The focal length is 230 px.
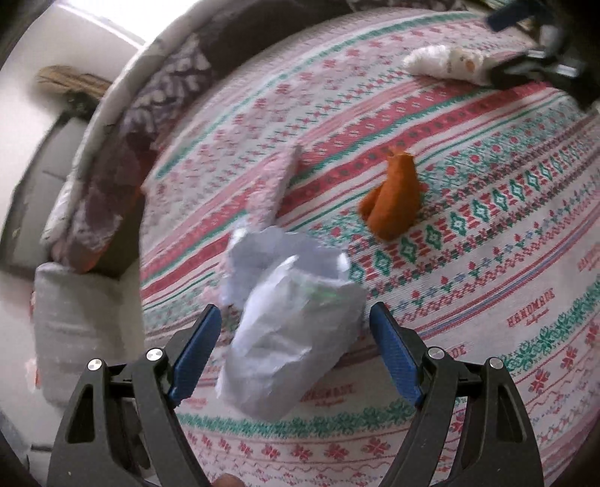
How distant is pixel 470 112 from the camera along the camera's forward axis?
0.110 m

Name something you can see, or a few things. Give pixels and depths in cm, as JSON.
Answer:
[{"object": "orange crumpled scrap", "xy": [392, 198], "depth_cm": 11.5}, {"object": "crumpled pale plastic bag", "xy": [292, 318], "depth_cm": 9.6}, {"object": "patterned bedspread", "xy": [468, 262], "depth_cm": 10.2}]

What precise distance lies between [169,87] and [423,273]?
0.486 meters

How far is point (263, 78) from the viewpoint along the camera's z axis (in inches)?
8.68

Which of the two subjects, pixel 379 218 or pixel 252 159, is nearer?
pixel 379 218

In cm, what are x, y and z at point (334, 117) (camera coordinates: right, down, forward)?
(3.2, -10.7, 16.5)

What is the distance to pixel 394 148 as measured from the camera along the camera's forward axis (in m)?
0.137

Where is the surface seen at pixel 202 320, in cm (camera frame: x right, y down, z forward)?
(-4.3, 3.3, 9.6)

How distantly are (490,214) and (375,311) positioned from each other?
9.1 centimetres

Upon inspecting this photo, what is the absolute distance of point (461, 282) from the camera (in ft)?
0.337

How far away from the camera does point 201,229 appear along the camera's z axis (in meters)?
0.214

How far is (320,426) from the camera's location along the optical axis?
12.0cm

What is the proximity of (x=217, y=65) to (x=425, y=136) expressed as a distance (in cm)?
36.6

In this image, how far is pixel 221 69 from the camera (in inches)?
11.65

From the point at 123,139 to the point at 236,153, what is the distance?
400 millimetres

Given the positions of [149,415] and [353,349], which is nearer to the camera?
[149,415]

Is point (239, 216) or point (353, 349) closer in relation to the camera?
point (353, 349)

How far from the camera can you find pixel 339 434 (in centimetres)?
11.2
